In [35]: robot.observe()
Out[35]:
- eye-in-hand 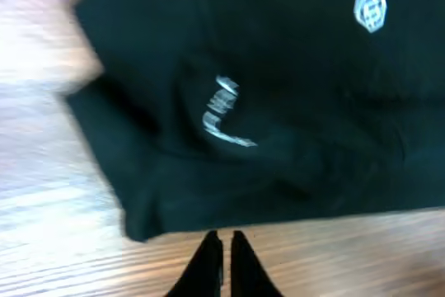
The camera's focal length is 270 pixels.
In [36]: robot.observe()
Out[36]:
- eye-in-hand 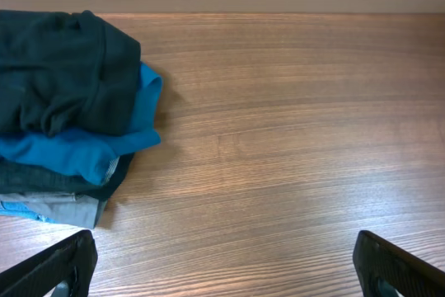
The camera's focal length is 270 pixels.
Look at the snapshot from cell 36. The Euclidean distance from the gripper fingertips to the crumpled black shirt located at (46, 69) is 32.1 cm.
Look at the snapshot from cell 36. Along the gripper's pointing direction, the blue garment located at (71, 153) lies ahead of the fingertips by 20.3 cm.
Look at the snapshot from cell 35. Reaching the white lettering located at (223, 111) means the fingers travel 0.2 cm left, 2.1 cm up and 8.5 cm forward.
